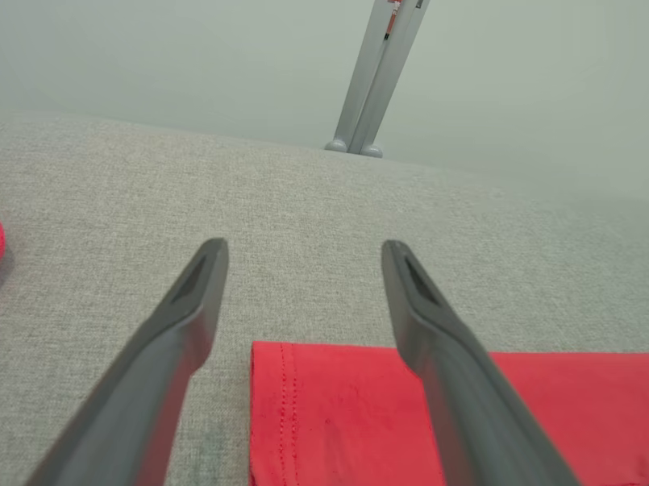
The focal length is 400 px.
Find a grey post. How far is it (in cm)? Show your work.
Location: (383, 51)
Opposite edges: (361, 43), (406, 58)
Apparent size = sqrt((406 - 361)^2 + (58 - 43)^2) = 47 px
Physical size: about 7.4 cm
Distance from the camera = focal length * physical size / apparent size = 400 * 7.4 / 47 = 63.0 cm
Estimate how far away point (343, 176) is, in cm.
33.8
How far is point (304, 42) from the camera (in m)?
0.576
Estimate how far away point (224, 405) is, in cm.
16.5
